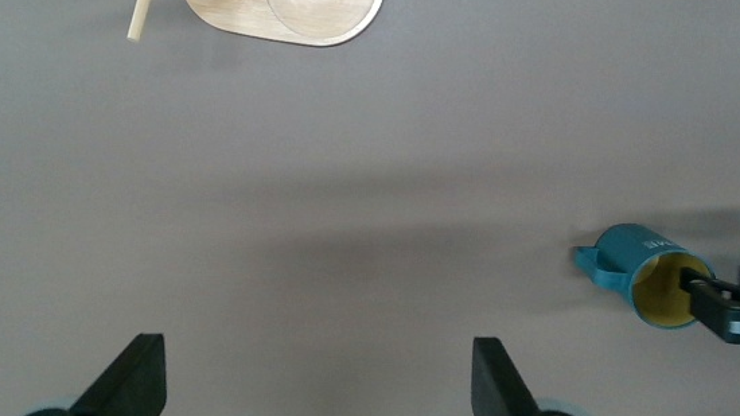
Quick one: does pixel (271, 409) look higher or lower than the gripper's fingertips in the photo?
lower

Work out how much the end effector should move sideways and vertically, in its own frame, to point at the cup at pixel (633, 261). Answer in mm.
278 millimeters to the right, 75 millimeters down

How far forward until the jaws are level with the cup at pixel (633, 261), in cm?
32.9 centimeters

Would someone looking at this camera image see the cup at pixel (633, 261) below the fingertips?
no

